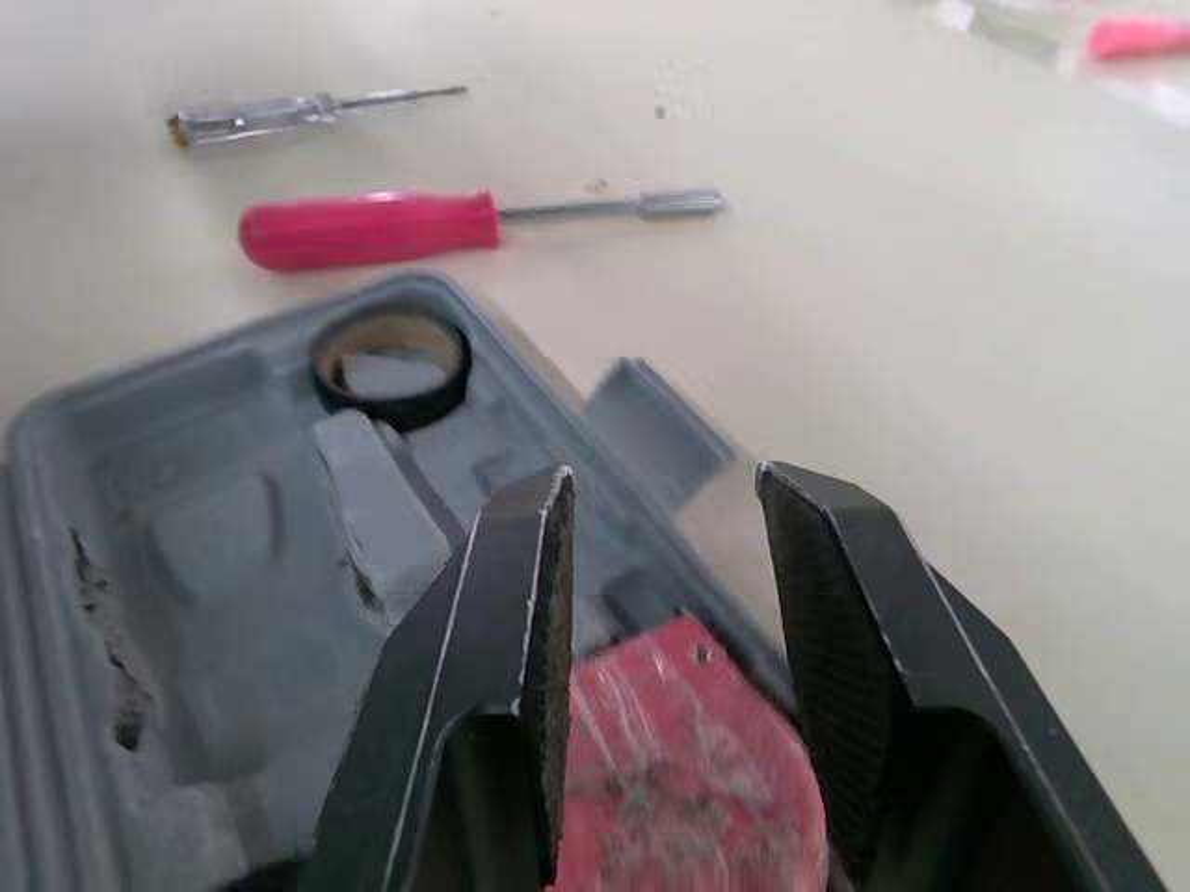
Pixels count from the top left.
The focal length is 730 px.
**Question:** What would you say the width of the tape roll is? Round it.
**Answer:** 4 centimetres

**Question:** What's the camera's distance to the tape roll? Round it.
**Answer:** 21 centimetres

